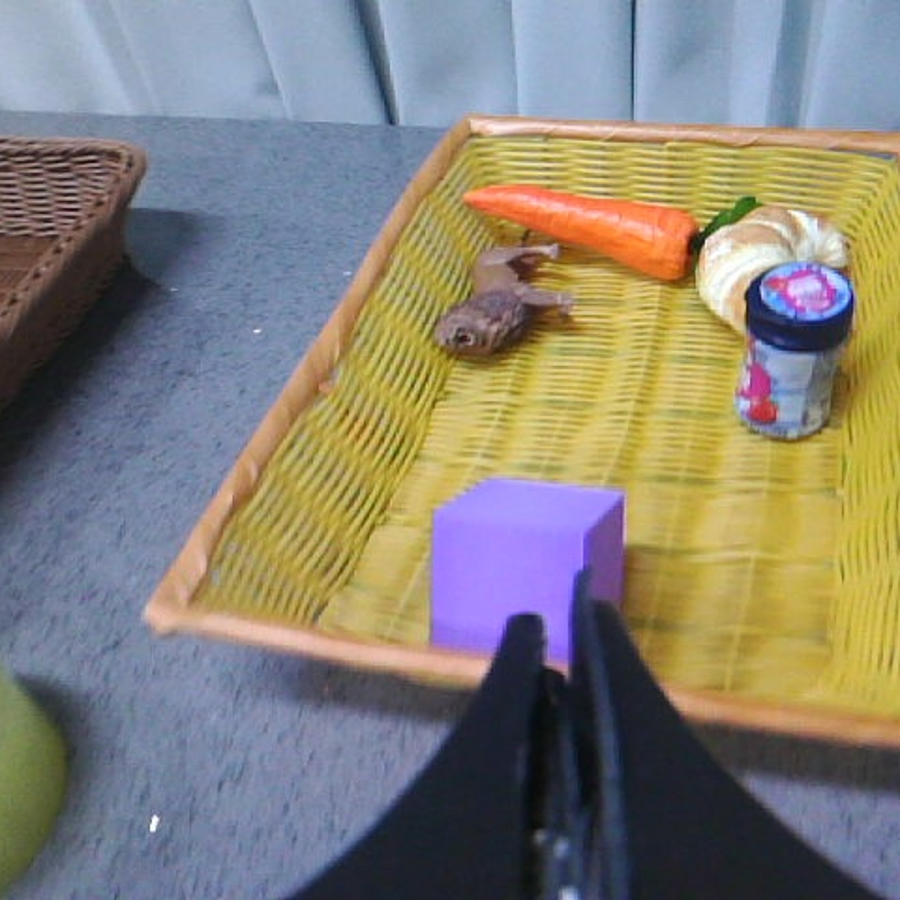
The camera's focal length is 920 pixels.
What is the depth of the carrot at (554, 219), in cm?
55.5
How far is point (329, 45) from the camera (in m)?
0.697
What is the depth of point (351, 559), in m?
0.417
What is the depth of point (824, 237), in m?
0.509
